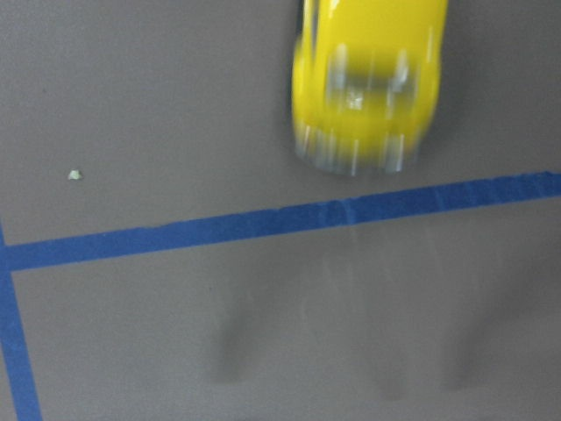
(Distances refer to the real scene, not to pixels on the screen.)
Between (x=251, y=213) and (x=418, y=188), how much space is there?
6.5cm

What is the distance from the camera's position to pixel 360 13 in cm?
12.8

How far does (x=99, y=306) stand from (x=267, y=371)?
0.072 m

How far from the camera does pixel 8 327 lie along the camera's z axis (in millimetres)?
163

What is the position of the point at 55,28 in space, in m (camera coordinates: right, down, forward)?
(-0.085, -0.069, 0.152)

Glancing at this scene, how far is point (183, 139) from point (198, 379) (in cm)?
9.5

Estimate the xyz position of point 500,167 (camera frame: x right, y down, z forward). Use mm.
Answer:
(83, -17, 153)

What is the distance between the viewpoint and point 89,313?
0.530 ft

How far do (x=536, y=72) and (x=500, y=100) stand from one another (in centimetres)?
1.6

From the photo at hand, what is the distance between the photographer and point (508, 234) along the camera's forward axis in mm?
156

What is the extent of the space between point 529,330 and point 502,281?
23 mm

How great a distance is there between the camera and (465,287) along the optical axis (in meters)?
0.158

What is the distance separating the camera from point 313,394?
0.162 m

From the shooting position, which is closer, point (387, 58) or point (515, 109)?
point (387, 58)

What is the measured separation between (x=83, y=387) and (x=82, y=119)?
0.107 meters

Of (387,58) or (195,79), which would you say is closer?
(387,58)

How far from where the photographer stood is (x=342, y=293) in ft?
0.522

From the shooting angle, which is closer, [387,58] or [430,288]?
[387,58]

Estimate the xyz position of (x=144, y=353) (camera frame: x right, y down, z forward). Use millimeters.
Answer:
(-54, 57, 163)

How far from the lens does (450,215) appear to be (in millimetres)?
156

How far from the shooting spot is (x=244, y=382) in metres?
0.163
